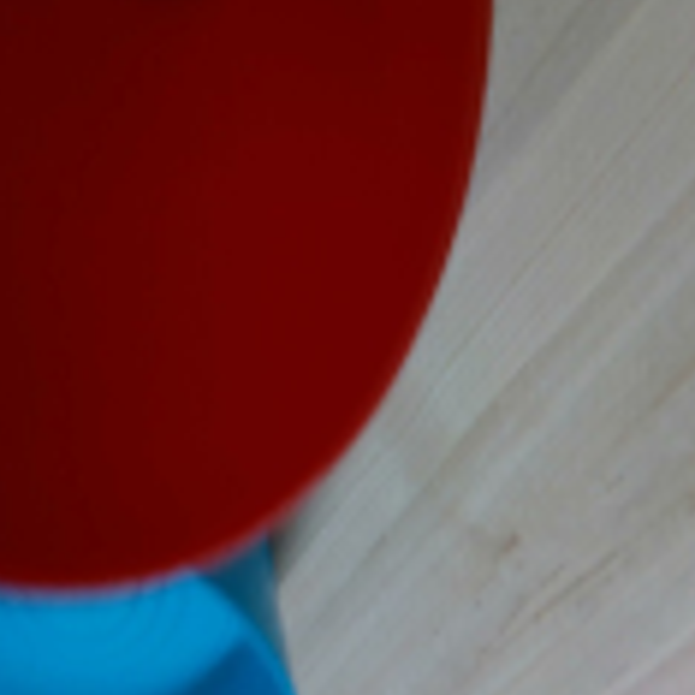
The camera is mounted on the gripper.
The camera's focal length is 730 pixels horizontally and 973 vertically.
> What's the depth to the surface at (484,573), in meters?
0.199 meters
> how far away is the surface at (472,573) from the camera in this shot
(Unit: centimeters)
19.9 centimeters
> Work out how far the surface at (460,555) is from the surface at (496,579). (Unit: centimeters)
1.3 centimeters
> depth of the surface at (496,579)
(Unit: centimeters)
20.1 centimeters
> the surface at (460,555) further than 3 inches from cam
yes
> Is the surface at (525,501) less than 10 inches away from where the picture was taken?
yes
